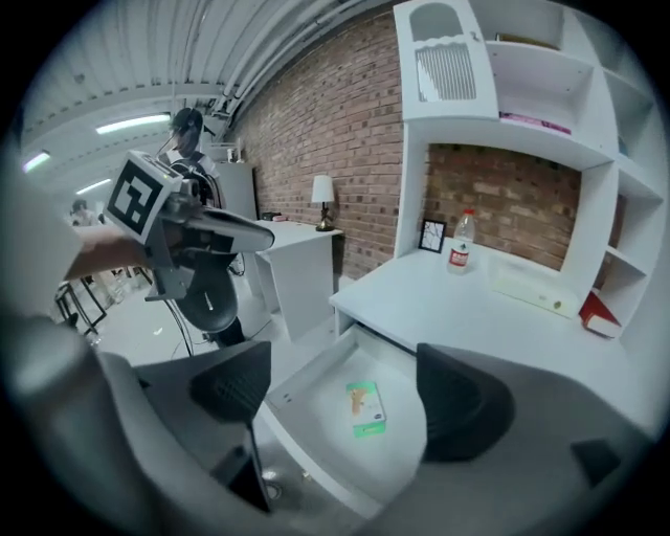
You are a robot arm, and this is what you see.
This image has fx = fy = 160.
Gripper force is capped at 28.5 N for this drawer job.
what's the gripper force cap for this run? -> The gripper force cap is 28.5 N.
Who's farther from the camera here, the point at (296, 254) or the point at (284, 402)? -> Comparing the point at (296, 254) with the point at (284, 402), the object at greater depth is the point at (296, 254).
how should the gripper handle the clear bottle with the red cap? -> Grip it around the body with gentle force and keep it upright so it doesn't get crushed or tip over.
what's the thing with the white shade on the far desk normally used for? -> It's a table lamp, used to light up the area around it.
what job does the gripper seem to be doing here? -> It looks like it's picking up or placing a small green and white packet in an open drawer.
